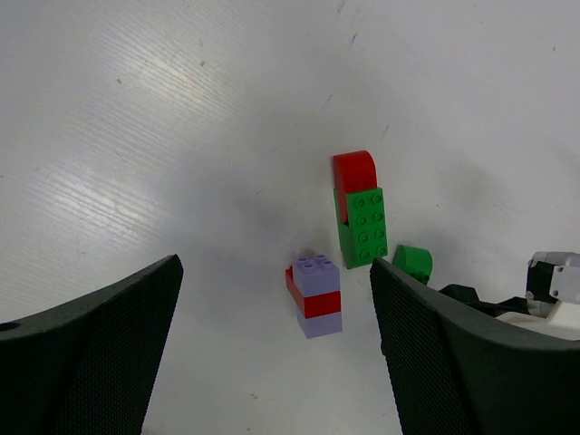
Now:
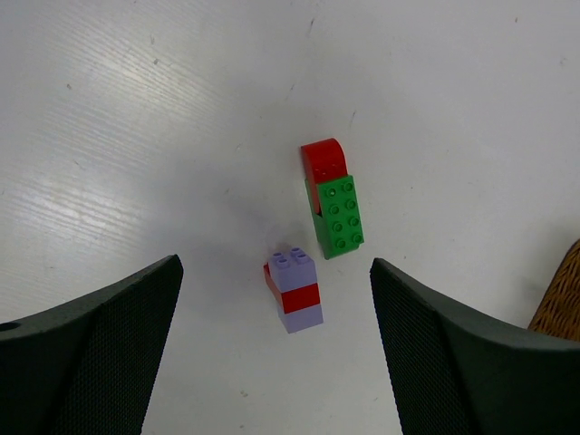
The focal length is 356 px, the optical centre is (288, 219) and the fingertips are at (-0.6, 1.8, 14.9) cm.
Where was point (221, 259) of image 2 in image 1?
[245, 260]
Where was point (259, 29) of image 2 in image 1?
[303, 40]
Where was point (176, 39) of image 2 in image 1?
[224, 44]
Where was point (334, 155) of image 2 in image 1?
[366, 167]
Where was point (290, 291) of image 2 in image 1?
[313, 296]
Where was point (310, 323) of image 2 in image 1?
[329, 330]
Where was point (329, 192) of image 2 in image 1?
[358, 203]
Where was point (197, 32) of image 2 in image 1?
[244, 38]
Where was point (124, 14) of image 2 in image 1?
[177, 16]
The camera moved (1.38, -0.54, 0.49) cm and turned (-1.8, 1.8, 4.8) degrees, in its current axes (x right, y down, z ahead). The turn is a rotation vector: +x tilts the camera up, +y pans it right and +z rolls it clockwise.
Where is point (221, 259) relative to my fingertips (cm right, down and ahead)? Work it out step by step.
Same point in image 1: (245, 260)
Lens distortion: small
Corrected for the turn = (245, 260) rotated by (1.8, -1.8, -4.8) degrees = (237, 253)
Disparity in x = 237 - 221 = 16 px
Pixels from centre = 237 - 288 = -51 px
Depth = (focal length * move right - pixels from centre * move ahead) / disparity = (356 * 1.38 - (-51) * 0.49) / 16 = (491.28 - (-24.99)) / 16 = 516.27 / 16 = 32.3 cm
Right of the camera = (x - centre x) * depth / focal length = (221 - 288) * 32.3 / 356 = -6.1 cm
Down from the camera = (y - centre y) * depth / focal length = (259 - 219) * 32.3 / 356 = 3.6 cm
Offset = (right, down, depth) - fingertips = (-6.1, 3.6, 32.3) - (-0.6, 1.8, 14.9) = (-5.5, 1.8, 17.4) cm
Between the fingers? no
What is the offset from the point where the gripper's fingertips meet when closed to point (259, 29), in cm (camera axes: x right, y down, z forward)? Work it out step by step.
Same point in image 1: (303, 40)
Lens distortion: small
Corrected for the turn = (303, 40) rotated by (1.8, -1.8, -4.8) degrees = (276, 26)
Disparity in x = 276 - 259 = 17 px
Pixels from centre = 276 - 288 = -12 px
Depth = (focal length * move right - pixels from centre * move ahead) / disparity = (356 * 1.38 - (-12) * 0.49) / 17 = (491.28 - (-5.88)) / 17 = 497.16 / 17 = 29.2 cm
Right of the camera ~ -2.4 cm
Down from the camera ~ -15.8 cm
Offset = (right, down, depth) - fingertips = (-2.4, -15.8, 29.2) - (-0.6, 1.8, 14.9) = (-1.8, -17.6, 14.3) cm
Between the fingers? no
